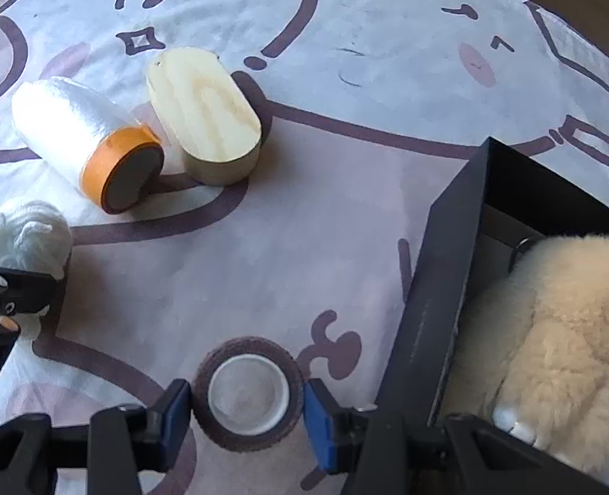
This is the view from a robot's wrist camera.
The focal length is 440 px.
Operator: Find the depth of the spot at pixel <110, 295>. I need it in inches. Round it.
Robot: 7 inches
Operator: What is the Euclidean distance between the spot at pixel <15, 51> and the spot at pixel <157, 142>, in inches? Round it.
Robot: 6 inches
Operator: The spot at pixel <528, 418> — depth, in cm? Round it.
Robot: 14 centimeters
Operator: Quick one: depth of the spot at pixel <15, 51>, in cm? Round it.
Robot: 23 centimeters
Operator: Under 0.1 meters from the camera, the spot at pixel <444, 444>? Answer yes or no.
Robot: yes
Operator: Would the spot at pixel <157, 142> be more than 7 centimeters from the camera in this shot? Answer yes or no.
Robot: yes
